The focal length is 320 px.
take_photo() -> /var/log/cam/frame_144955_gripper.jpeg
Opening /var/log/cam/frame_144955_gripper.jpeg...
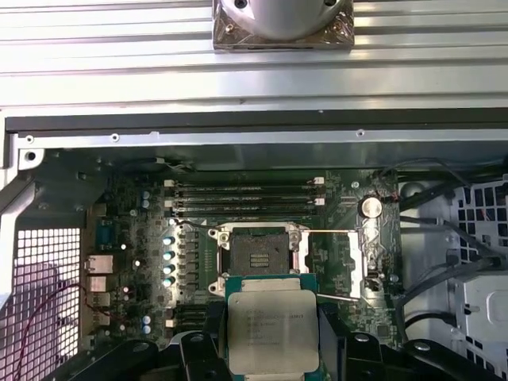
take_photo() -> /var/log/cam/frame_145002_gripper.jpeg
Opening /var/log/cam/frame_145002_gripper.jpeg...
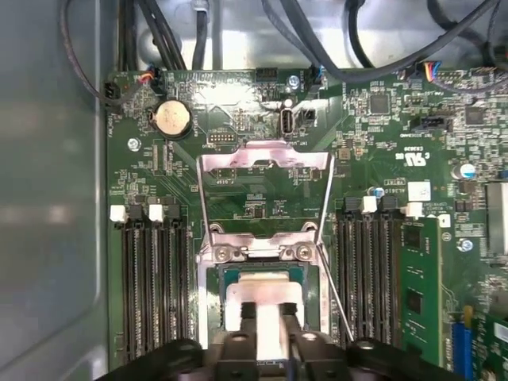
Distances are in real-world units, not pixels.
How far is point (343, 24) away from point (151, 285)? About 7.9 inches.
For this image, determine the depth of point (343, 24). About 8.0 inches.
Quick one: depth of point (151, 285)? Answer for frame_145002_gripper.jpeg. About 7.1 inches.
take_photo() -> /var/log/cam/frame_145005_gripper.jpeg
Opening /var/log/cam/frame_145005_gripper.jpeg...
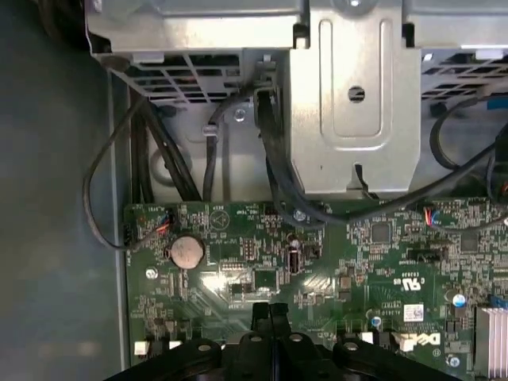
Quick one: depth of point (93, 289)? About 6.4 inches.
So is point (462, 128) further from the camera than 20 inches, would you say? No.
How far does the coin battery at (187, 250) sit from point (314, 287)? About 3.3 inches.
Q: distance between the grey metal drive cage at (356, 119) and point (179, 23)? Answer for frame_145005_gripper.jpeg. About 2.9 inches.
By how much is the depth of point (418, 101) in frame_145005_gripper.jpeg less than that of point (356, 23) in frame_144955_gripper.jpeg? 9.4 inches.
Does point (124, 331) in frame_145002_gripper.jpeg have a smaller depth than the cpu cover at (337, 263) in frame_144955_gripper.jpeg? Yes.
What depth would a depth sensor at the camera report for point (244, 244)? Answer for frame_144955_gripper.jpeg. About 12.5 inches.
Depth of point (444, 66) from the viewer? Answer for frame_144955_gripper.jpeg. About 13.6 inches.
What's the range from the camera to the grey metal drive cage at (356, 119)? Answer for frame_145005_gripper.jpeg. About 4.5 inches.
